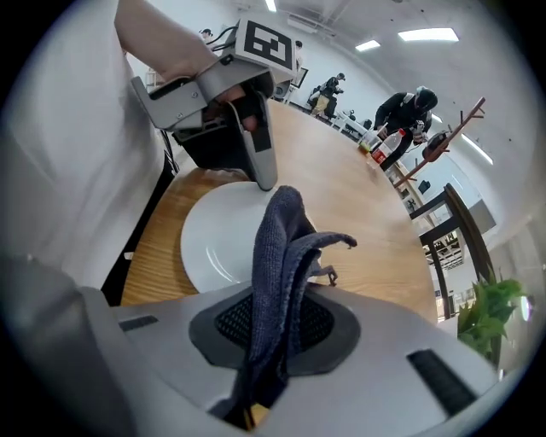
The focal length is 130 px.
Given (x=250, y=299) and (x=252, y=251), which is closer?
(x=250, y=299)

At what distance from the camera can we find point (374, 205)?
30.0cm

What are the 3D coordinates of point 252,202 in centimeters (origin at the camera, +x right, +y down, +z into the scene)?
(-2.9, -1.8, 15.8)

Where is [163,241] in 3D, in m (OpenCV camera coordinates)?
(-0.111, 0.024, 0.103)

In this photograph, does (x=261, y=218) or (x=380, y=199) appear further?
(x=380, y=199)

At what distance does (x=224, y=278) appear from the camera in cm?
10.6

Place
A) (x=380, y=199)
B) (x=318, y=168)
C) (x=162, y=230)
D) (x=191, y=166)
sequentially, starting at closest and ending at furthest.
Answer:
(x=162, y=230) < (x=191, y=166) < (x=318, y=168) < (x=380, y=199)

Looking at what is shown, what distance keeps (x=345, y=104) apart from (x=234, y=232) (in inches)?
231.32

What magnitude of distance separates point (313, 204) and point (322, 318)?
167mm

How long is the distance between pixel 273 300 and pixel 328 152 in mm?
419

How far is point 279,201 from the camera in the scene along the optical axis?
0.10 meters

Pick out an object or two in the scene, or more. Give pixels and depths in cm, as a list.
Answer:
- bunched dark blue cloth [283, 244]: 8.7 cm
- white plate [213, 244]: 11.8 cm

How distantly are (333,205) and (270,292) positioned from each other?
199mm

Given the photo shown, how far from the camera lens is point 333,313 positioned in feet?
0.18

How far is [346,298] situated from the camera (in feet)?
0.21

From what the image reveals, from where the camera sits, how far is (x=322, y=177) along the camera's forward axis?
0.856 feet

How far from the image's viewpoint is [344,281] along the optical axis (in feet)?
0.50

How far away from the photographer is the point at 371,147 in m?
0.56
